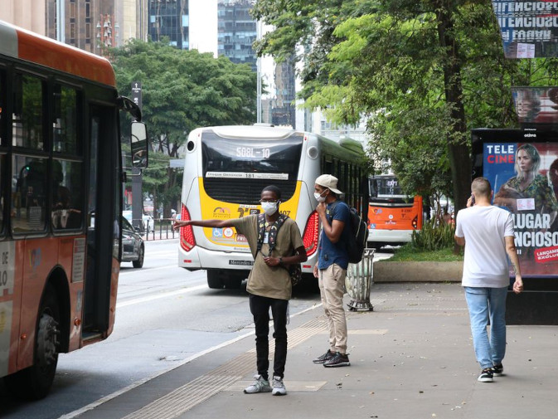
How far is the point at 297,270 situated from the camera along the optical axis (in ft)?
29.0

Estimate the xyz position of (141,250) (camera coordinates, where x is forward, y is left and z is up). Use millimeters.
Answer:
(28278, 3666, -1082)

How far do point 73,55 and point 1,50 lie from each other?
1.54 metres

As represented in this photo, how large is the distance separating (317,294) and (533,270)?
8.20 meters

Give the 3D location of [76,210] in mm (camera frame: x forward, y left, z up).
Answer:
(9209, 1758, -7)

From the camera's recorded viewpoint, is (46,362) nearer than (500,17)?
Yes

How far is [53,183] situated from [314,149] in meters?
11.9

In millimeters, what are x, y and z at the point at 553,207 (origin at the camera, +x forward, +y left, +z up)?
(13067, -3338, 20)

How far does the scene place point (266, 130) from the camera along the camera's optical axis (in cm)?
2050

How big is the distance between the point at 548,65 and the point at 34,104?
18.0 m

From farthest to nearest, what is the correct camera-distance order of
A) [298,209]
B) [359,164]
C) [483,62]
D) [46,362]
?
1. [359,164]
2. [483,62]
3. [298,209]
4. [46,362]

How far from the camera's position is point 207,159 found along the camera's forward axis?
20.3 metres

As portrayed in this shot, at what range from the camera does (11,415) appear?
8.33m

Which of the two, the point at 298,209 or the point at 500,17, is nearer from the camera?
the point at 500,17

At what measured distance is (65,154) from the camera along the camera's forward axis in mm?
8880

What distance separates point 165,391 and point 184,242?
1073 cm

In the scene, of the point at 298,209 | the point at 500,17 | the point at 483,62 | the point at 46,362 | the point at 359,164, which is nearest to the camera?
the point at 46,362

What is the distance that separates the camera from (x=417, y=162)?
2594cm

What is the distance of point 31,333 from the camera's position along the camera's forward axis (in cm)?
831

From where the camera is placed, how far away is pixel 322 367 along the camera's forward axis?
10338 mm

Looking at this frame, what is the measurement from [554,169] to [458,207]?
36.3 ft

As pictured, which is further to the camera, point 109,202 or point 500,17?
point 500,17

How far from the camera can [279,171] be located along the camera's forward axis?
20.0 metres
